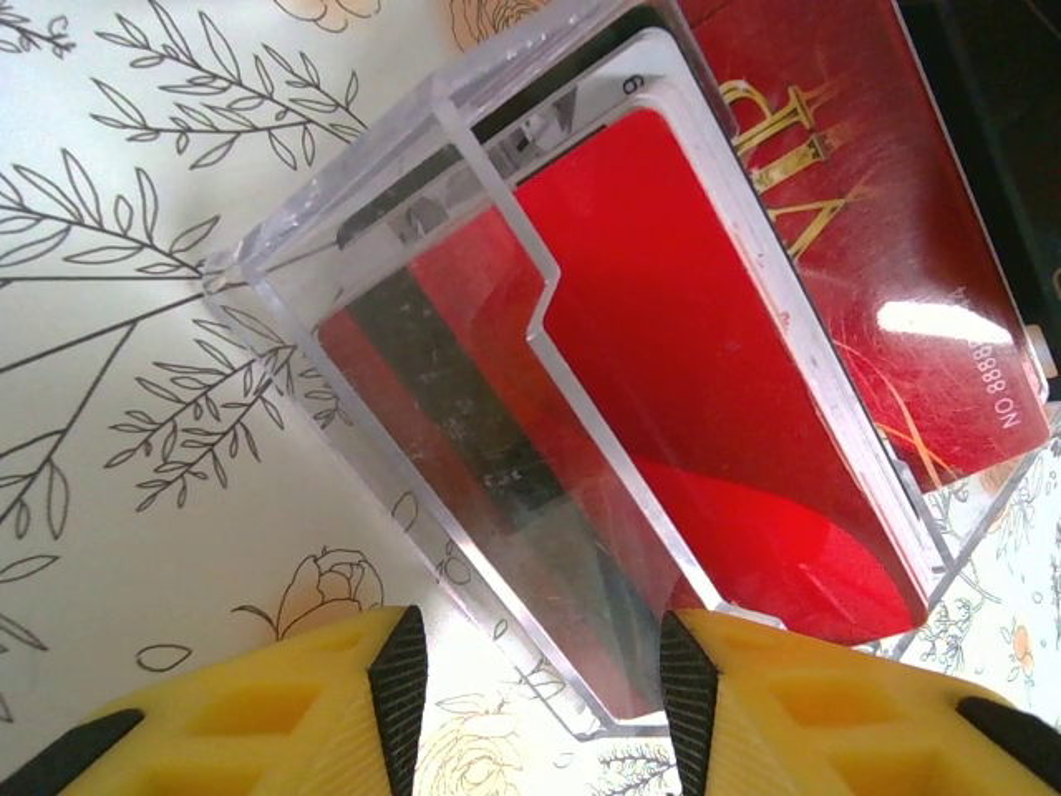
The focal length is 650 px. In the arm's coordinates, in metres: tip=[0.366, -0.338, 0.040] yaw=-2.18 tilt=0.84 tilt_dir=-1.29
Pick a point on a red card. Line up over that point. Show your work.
Red card: pixel (841, 141)
Going straight down, the gripper lands at: (496, 621)
Gap right in the picture ≈ 0.029 m
Gap up in the picture ≈ 0.070 m
Picture right, in the arm's axes = (cos(yaw), sin(yaw)) = (cos(-2.18), sin(-2.18)) = (-0.572, -0.820)
Picture up, in the arm's axes = (-sin(yaw), cos(yaw)) = (0.820, -0.572)
Move = gap right × picture right + gap up × picture up = 0.029 × (-0.572, -0.820) + 0.070 × (0.820, -0.572) = (0.041, -0.064) m
Target = tip + move = (0.366, -0.338) + (0.041, -0.064) = (0.407, -0.402) m
Length of the move = √(0.041² + (-0.064)²) = 0.076 m
Lined up already (within 0.02 m)? 0.076 ≥ 0.02, so no
